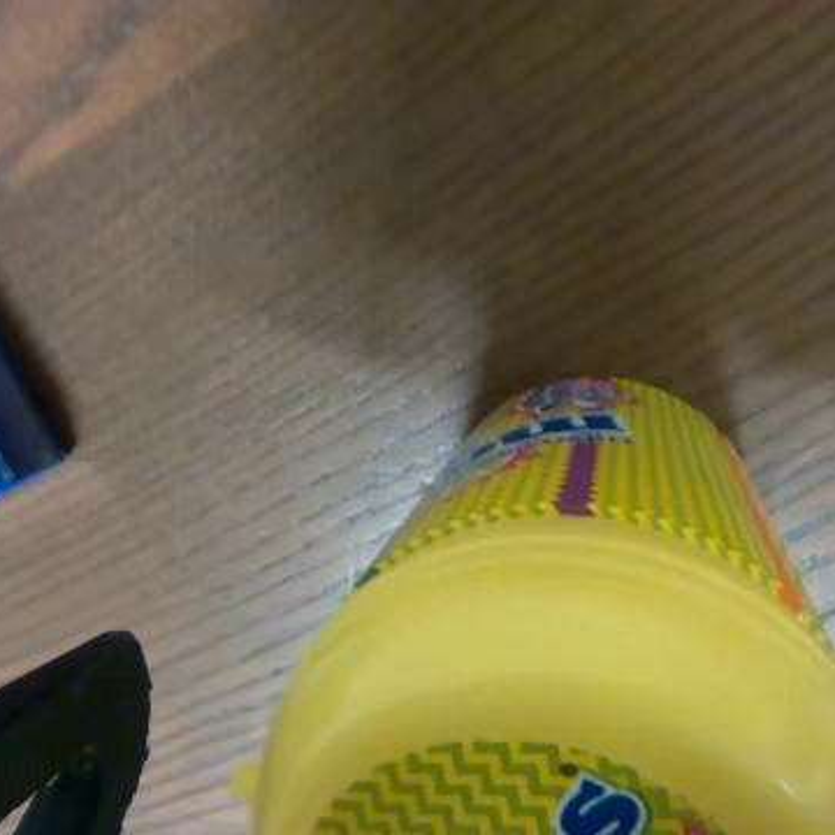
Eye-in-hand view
[request] Say the yellow tub at (569, 680) is blown leftward. Does it drift toward the edge or the middle of the image?
[reply] the middle
[request] Starting from the middle of the photo, should the arm slide right or left to avoid the yellow tub at (569, 680)?
[reply] left
